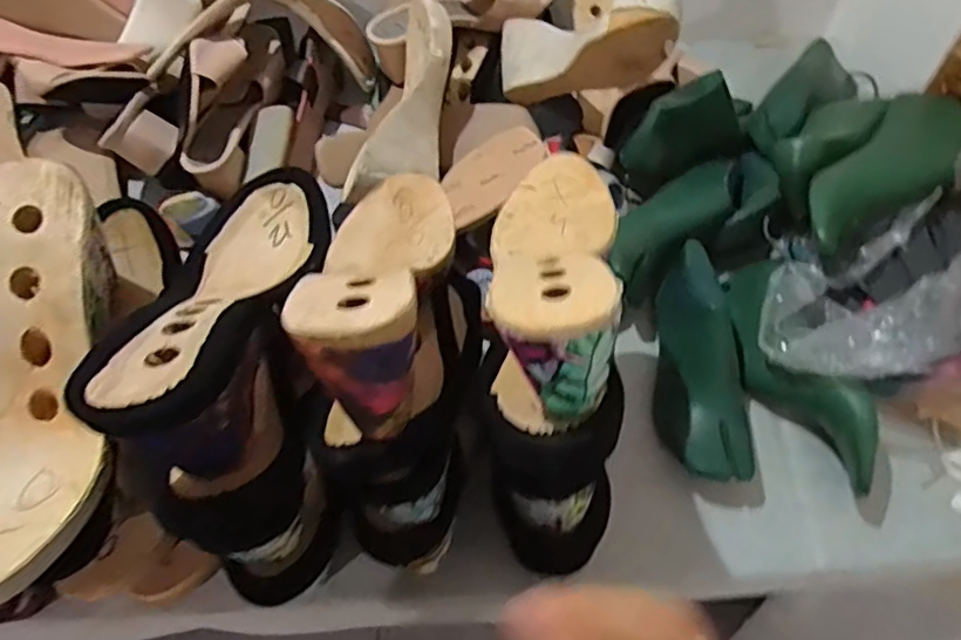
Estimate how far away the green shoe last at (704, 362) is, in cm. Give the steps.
Edges: (687, 241), (725, 482)
Real span ~ 22.1 cm
Span in pixels = sqrt((725 - 687)**2 + (482 - 241)**2) = 244 px
Focal length ~ 670 px
Depth = focal length * real span / span in pixels = 670 * 22.1 / 244 = 60.7 cm
